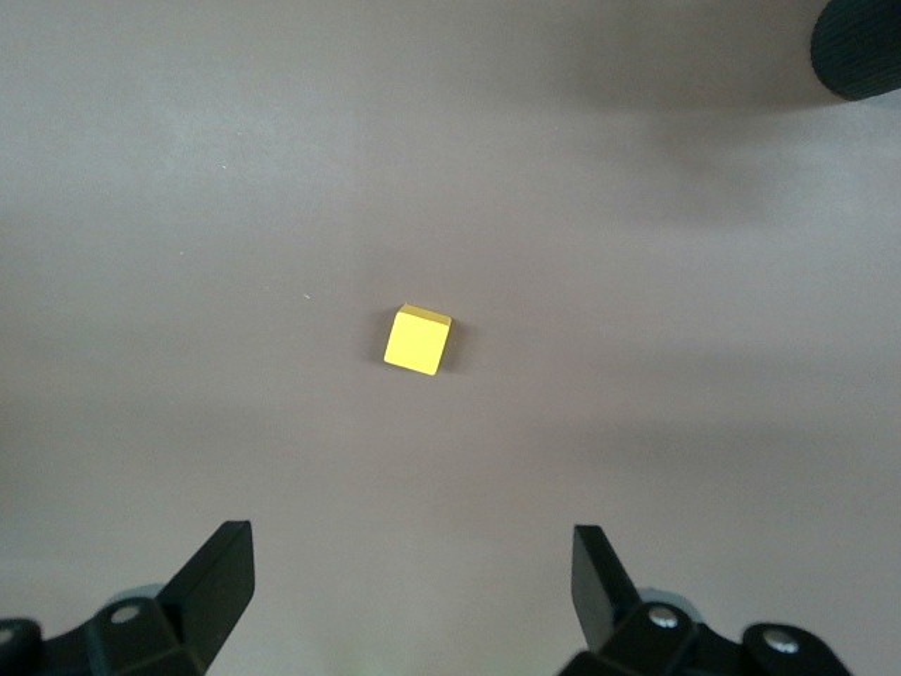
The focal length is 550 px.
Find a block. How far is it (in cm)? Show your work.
Pixel: (418, 341)
Endpoints: (409, 370), (426, 310)
Apparent span = sqrt((426 - 409)^2 + (370 - 310)^2) = 62 px
True span: about 5.7 cm
Distance from the camera = focal length * true span / apparent span = 550 * 5.7 / 62 = 50.6 cm
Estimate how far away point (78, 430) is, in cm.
58.5
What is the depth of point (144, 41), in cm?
49.9
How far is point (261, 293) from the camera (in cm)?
54.4
